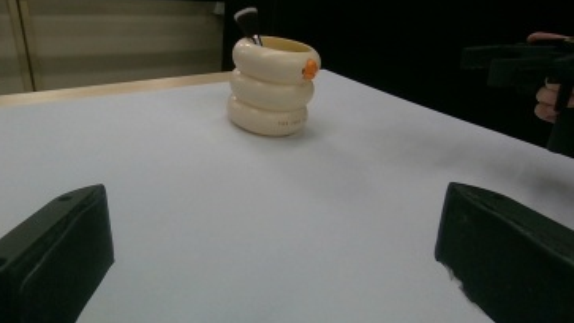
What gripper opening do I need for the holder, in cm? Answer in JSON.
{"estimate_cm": 9.5}
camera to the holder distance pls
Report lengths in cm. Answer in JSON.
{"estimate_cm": 37.2}
